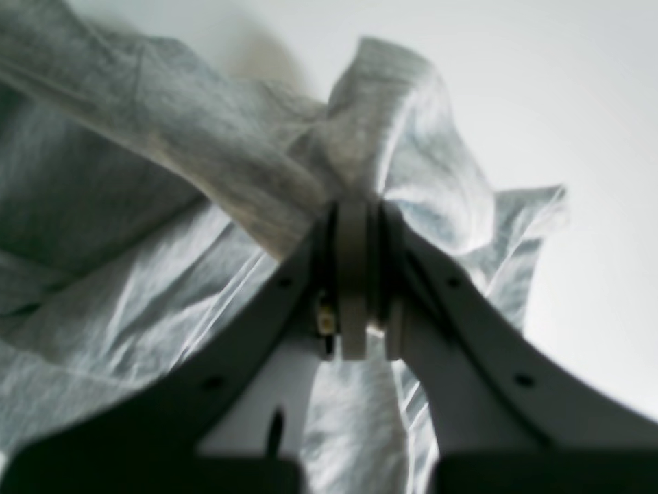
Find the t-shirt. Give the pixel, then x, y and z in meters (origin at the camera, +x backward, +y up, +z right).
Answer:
[136, 206], at (-0.200, 0.021, -0.096)

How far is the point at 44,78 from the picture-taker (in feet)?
0.55

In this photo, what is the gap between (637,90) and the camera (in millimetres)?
250

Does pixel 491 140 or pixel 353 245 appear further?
pixel 491 140

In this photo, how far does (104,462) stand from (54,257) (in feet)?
0.62

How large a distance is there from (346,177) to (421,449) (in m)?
0.18

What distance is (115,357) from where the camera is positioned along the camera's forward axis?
190mm

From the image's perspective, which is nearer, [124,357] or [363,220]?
[363,220]

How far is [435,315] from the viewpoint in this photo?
7.5 centimetres

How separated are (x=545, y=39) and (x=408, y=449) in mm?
277

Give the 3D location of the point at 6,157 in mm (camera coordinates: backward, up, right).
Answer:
(-191, 42, -150)

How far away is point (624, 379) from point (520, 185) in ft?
0.55

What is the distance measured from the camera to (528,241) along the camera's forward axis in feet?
0.77

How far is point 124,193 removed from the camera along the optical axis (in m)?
0.20

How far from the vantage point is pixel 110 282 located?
19.0cm

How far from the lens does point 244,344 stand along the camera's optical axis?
68 mm

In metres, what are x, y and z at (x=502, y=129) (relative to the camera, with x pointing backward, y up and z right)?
(-0.232, 0.076, 0.112)
